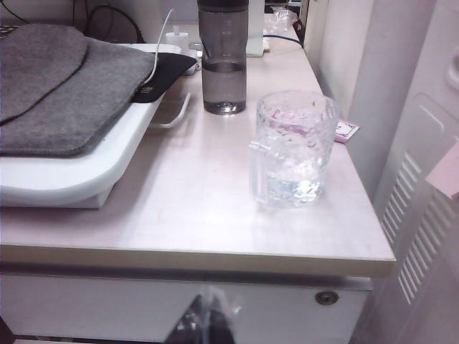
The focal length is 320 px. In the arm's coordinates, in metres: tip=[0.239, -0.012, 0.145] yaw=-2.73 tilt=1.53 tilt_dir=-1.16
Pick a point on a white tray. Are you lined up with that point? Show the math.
White tray: pixel (109, 159)
Spot straight below the gripper: below the image
Offset right in the image ≈ -0.112 m
Offset up in the image ≈ 0.198 m
Image right, in the arm's axes = (cos(yaw), sin(yaw)) = (cos(-2.73), sin(-2.73)) = (-0.916, -0.400)
Image up, in the arm's axes = (-sin(yaw), cos(yaw)) = (0.400, -0.916)
Move = offset right × image right + offset up × image up = -0.112 × (-0.916, -0.400) + 0.198 × (0.400, -0.916) = (0.182, -0.137) m
Goal = tip + move = (0.239, -0.012) + (0.182, -0.137) = (0.421, -0.149) m
Distance to move = √(0.182² + (-0.137)²) = 0.228 m
Lined up (within 0.02 m)? 0.228 ≥ 0.02, so no
